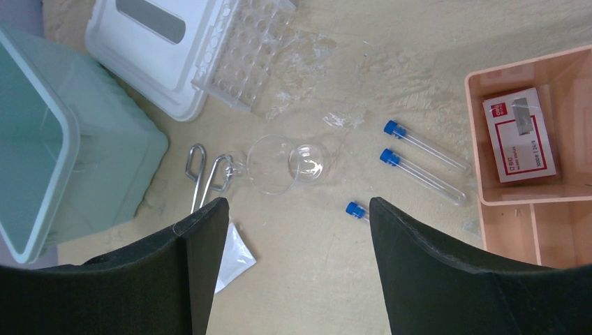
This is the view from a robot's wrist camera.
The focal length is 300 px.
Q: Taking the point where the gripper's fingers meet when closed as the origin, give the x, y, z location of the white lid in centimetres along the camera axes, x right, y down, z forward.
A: [-23.7, -20.8, 29.4]
